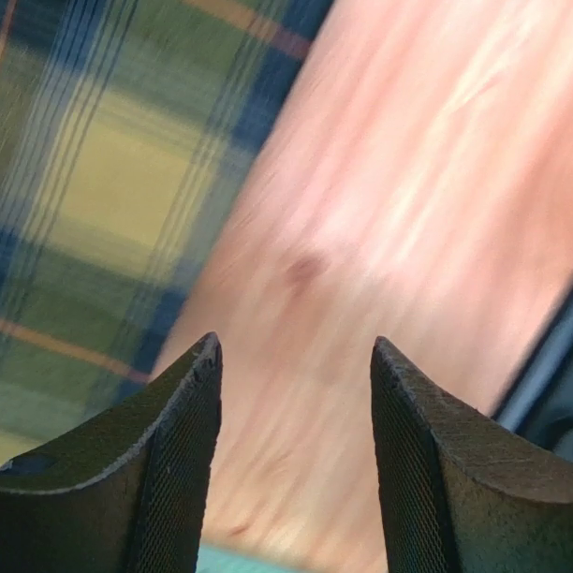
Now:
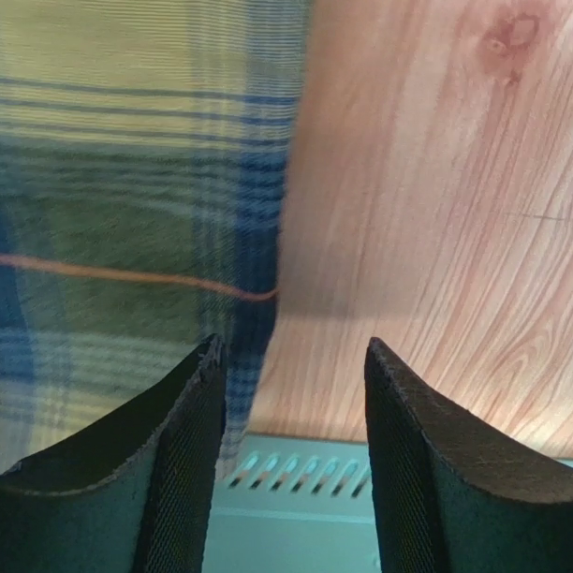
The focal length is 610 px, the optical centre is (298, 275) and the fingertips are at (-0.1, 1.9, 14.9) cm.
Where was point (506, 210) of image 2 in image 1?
[288, 361]
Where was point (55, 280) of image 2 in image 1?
[9, 340]
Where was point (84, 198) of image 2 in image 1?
[61, 292]
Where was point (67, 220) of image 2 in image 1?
[43, 302]
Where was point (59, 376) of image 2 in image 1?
out of view
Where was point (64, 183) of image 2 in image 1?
[55, 280]
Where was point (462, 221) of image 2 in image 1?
[263, 362]
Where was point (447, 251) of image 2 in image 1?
[250, 379]
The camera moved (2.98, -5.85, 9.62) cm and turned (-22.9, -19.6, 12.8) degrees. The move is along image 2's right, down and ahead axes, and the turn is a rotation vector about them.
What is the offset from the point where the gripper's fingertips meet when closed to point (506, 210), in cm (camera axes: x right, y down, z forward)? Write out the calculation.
Match in image 1: (288, 361)
Lens distortion: small
Corrected for the turn = (288, 361) rotated by (22.9, 19.6, -12.8) degrees = (500, 85)
Parallax in y = 85 - 210 = -125 px
Pixels from centre = 85 - 275 = -190 px
Depth = (focal length * move down - pixels from centre * move ahead) / parallax = (610 * (-5.85) - (-190) * 9.62) / (-125) = (-3568.5 - (-1827.8)) / (-125) = -1740.7 / (-125) = 13.9 cm
Right of the camera = (x - centre x) * depth / focal length = (506 - 298) * 13.9 / 610 = 4.7 cm
Down from the camera = (y - centre y) * depth / focal length = (210 - 275) * 13.9 / 610 = -1.5 cm
From the fingertips = (right, down, depth) - fingertips = (4.7, -1.5, 13.9) - (-0.1, 1.9, 14.9) = (4.8, -3.4, -1.0) cm
Would the fingertips close on that exact spot? no
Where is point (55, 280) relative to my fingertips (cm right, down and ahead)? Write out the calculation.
Match in image 1: (9, 340)
Lens distortion: small
Corrected for the turn = (9, 340) rotated by (22.9, 19.6, -12.8) degrees = (227, 133)
Parallax in x = 227 - 55 = 172 px
Pixels from centre = 227 - 298 = -71 px
Depth = (focal length * move right - pixels from centre * move ahead) / parallax = (610 * 2.98 - (-71) * 9.62) / 172 = (1817.8 - (-683.02)) / 172 = 2500.82 / 172 = 14.5 cm
Right of the camera = (x - centre x) * depth / focal length = (55 - 298) * 14.5 / 610 = -5.8 cm
Down from the camera = (y - centre y) * depth / focal length = (280 - 275) * 14.5 / 610 = 0.1 cm
From the fingertips = (right, down, depth) - fingertips = (-5.8, 0.1, 14.5) - (-0.1, 1.9, 14.9) = (-5.7, -1.8, -0.4) cm
Would the fingertips close on that exact spot? no
